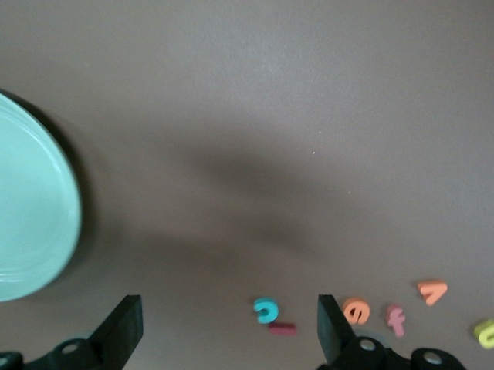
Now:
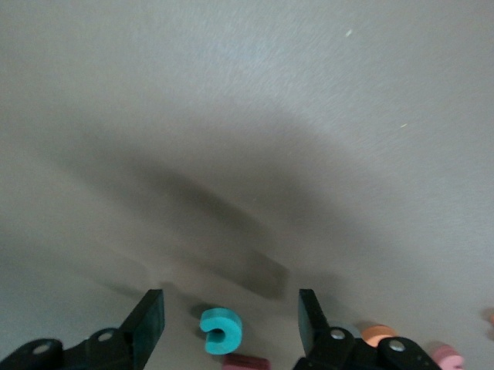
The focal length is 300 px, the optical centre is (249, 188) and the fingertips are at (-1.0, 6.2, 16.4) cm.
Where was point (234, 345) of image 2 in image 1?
[274, 316]
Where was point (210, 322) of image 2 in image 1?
[259, 305]
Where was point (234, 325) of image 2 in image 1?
[273, 306]
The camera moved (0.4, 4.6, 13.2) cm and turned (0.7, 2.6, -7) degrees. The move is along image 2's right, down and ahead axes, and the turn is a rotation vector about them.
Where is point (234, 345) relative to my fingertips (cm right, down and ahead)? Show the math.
Same point in image 1: (274, 316)
Lens distortion: small
Without the rotation = (274, 316) rotated by (-0.7, -2.6, 7) degrees = (244, 321)
Shift in y = 321 − 345 = -24 px
Pixels from centre = 321 − 188 = 133 px
Depth = (focal length × move down − pixels from centre × move ahead) ÷ shift = (300 × 4.6 − 133 × 13.2) ÷ (-24) = (1380 − 1755.6) ÷ (-24) = -375.6 ÷ (-24) = 15.7 cm
Right of the camera = (x − centre x) × depth ÷ focal length = (234 − 249) × 15.7 ÷ 300 = -0.8 cm
Down from the camera = (y − centre y) × depth ÷ focal length = (345 − 188) × 15.7 ÷ 300 = 8.2 cm
Offset = (right, down, depth) − fingertips = (-0.8, 8.2, 15.7) − (-1.0, 6.2, 16.4) = (0.2, 2.0, -0.7) cm
Between the fingers? no
